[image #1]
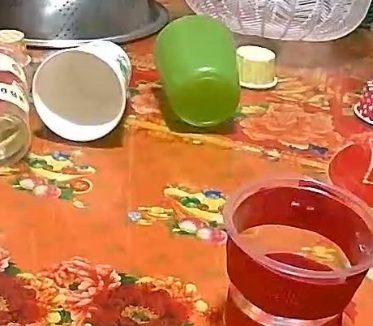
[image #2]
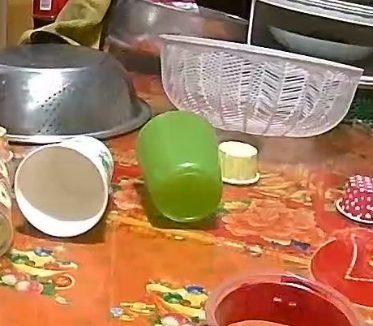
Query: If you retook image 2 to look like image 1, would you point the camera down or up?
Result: down
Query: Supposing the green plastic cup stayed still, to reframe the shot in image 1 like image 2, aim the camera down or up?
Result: up
